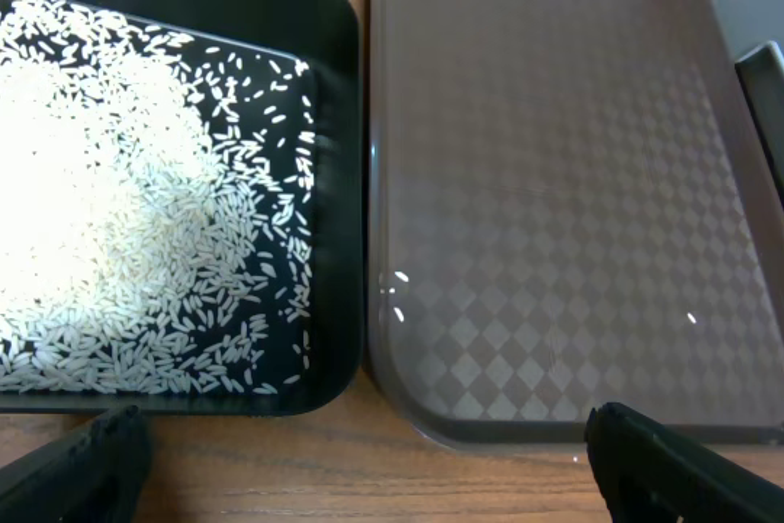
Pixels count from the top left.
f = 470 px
Q1. Whether the black tray located at x=307, y=28 is to the gripper's right.
A1. nope

Q2. What's the vertical misalignment between the gripper heading and the black tray located at x=307, y=28, seen in the wrist cam? I need it in centimeters.
A2. 7.4 cm up

Q3. how far away is the black tray located at x=307, y=28 from the camera in this shot
I need it in centimeters.
A3. 23.0 cm

